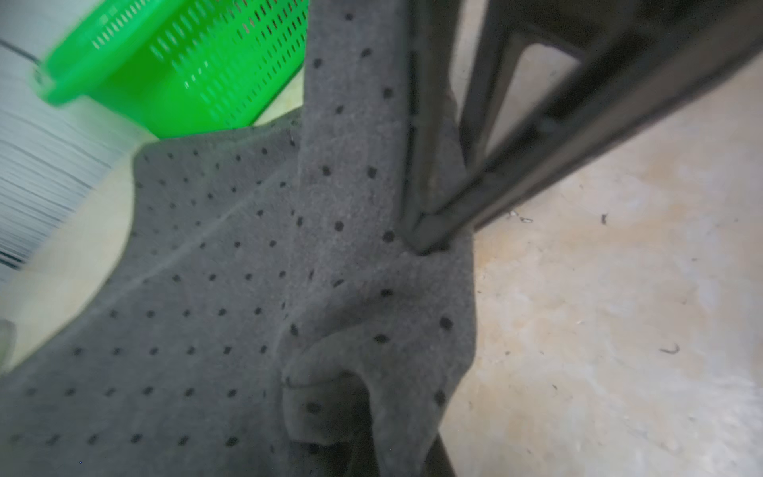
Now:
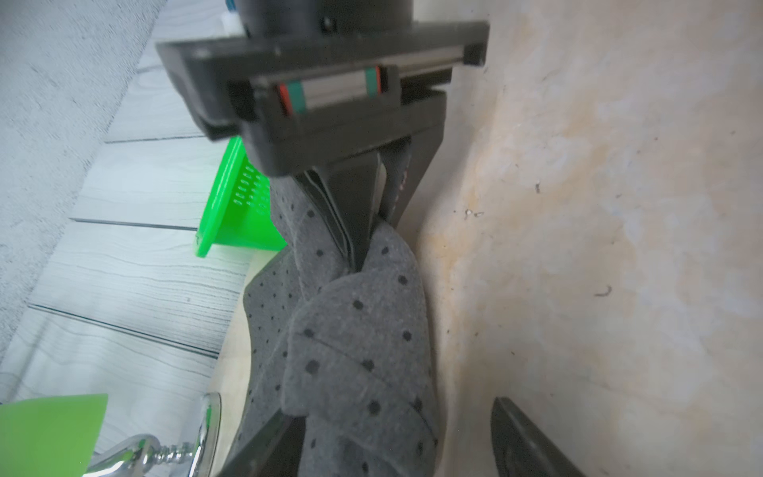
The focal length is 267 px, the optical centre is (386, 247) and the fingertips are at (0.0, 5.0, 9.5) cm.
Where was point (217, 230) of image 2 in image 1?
[104, 79]
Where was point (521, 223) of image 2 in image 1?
[580, 248]
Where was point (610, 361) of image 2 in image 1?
[671, 423]
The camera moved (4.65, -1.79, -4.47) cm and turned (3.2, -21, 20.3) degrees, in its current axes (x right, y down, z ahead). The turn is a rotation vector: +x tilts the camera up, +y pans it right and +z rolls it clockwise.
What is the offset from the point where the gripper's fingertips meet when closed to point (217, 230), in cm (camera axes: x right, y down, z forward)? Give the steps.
In image 1: (104, 79)
Lens distortion: small, but non-square pixels can throw off triangulation
Depth ≈ 28.1 cm
Right of the camera = (x - centre x) * depth / focal length = (217 - 386) * 28.1 / 267 = -17.8 cm
Down from the camera = (y - centre y) * depth / focal length = (230 - 247) * 28.1 / 267 = -1.8 cm
From the fingertips = (right, down, depth) - fingertips = (-17.8, -1.8, 28.1) - (0.0, 5.0, 9.5) = (-17.8, -6.8, 18.6) cm
Between the fingers? no
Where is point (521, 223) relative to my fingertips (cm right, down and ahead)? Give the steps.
In image 1: (580, 248)
Lens distortion: small
Corrected for the turn = (580, 248) rotated by (-3.2, 21, -20.3) degrees = (774, 146)
Shift in x = 774 - 521 = 253 px
Pixels from centre = 774 - 386 = 388 px
Depth = (focal length * move right - pixels from centre * move ahead) / shift = (267 * 4.65 - 388 * (-4.47)) / 253 = (1241.55 - (-1734.36)) / 253 = 2975.91 / 253 = 11.8 cm
Right of the camera = (x - centre x) * depth / focal length = (521 - 386) * 11.8 / 267 = 6.0 cm
Down from the camera = (y - centre y) * depth / focal length = (223 - 247) * 11.8 / 267 = -1.1 cm
From the fingertips = (right, down, depth) - fingertips = (6.0, -1.1, 11.8) - (0.0, 5.0, 9.5) = (6.0, -6.1, 2.3) cm
Between the fingers? no
